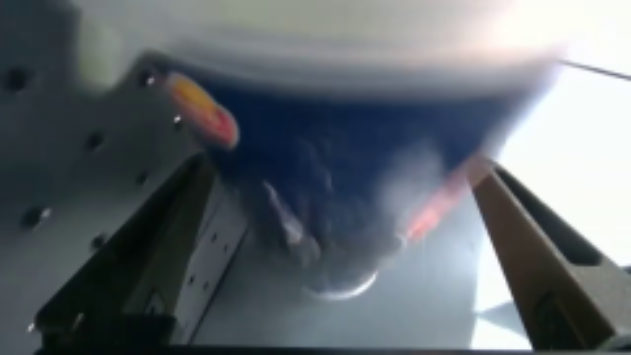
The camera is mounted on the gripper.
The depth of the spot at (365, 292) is 0.207 m.
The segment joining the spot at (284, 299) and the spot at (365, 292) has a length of 0.051 m.
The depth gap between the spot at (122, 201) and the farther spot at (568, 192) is 0.130 m.
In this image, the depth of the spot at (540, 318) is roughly 0.083 m.
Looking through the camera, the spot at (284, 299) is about 0.204 m away.
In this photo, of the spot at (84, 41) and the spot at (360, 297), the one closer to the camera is the spot at (84, 41).
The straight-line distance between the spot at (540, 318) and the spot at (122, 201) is 0.127 m.
